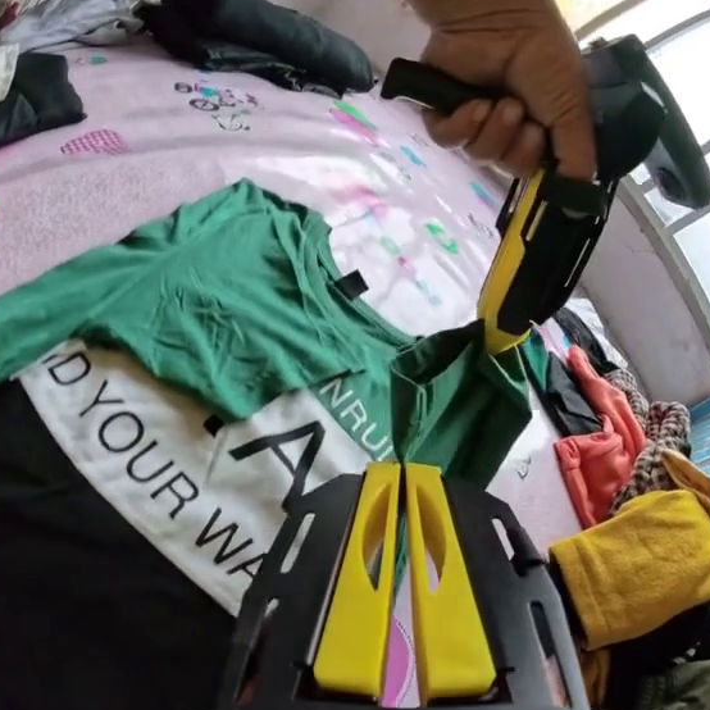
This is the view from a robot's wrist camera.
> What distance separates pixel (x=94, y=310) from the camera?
24.8 centimeters
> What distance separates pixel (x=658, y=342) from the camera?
153.4 centimeters
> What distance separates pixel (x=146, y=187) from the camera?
37.6 centimeters
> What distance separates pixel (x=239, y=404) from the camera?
27.8 centimeters
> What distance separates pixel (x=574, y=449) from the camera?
58.7 centimeters
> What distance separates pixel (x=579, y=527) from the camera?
51.2 centimeters
